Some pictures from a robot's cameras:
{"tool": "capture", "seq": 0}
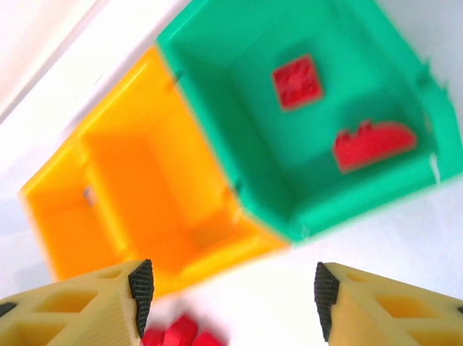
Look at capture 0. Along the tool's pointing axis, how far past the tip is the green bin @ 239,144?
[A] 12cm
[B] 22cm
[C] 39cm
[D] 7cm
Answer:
A
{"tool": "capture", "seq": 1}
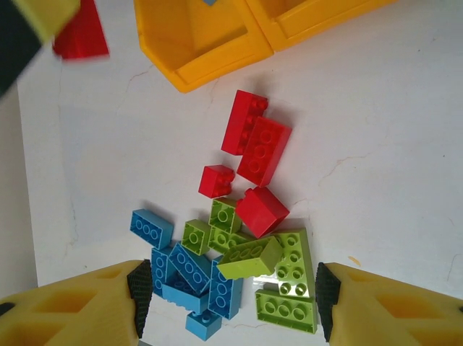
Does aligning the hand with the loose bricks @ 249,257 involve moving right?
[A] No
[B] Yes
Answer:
B
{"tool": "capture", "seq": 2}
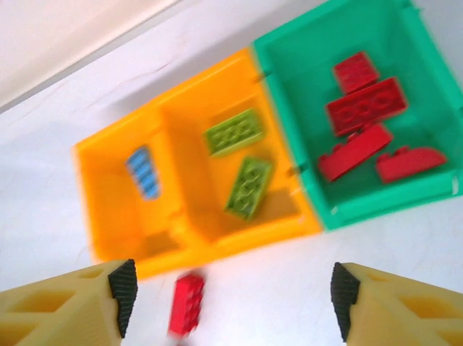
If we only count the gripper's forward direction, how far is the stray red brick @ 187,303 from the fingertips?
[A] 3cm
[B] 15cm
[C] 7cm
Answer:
B
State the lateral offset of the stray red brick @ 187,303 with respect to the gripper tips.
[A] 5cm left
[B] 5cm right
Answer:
A
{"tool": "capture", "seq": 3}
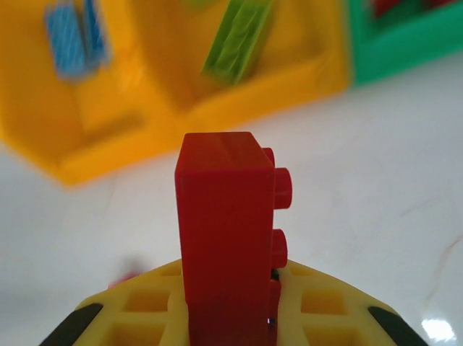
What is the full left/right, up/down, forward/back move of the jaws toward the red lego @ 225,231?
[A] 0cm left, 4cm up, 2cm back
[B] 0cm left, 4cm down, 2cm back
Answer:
A
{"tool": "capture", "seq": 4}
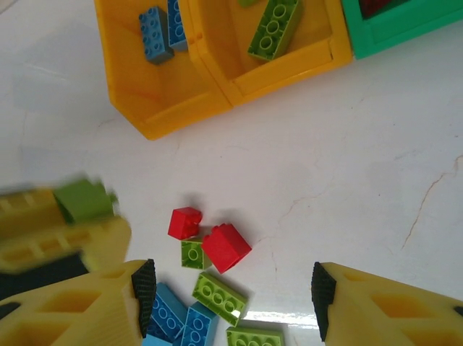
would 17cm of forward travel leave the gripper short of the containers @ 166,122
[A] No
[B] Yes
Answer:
B
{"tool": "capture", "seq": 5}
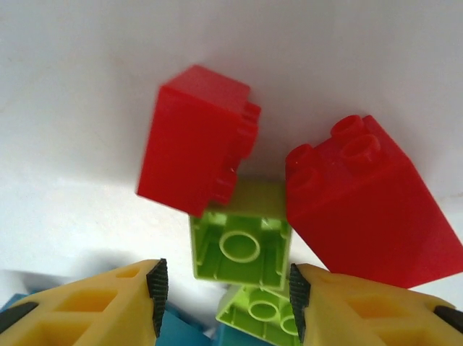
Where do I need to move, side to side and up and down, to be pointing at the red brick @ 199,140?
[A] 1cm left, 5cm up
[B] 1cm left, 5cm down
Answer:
A
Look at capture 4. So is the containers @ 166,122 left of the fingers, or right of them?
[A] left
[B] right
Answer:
A
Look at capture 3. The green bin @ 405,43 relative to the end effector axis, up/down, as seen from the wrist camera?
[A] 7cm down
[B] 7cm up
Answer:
B
